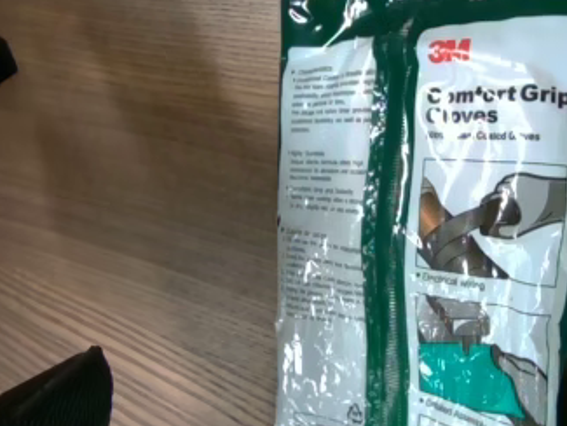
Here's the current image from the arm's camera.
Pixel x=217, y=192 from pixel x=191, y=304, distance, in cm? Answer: 6.1 centimetres.
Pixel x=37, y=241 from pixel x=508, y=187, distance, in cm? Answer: 28.9 centimetres.
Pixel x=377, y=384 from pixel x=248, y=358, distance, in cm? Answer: 8.2 centimetres.
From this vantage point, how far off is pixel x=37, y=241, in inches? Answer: 14.4 inches.
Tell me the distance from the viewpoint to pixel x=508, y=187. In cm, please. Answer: 17.7 centimetres.
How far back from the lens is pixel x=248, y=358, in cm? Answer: 28.5 centimetres.
